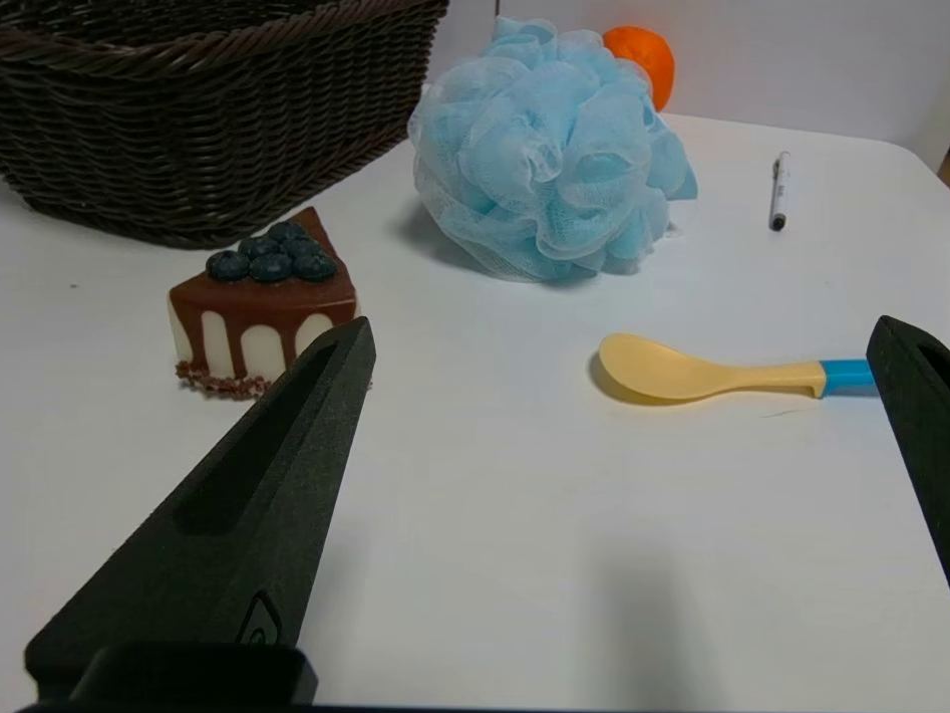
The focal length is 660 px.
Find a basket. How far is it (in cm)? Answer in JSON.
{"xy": [176, 131], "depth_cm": 28.8}
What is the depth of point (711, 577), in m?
0.220
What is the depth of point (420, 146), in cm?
31.7
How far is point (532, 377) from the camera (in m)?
0.291
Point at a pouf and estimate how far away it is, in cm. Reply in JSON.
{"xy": [549, 152], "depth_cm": 29.1}
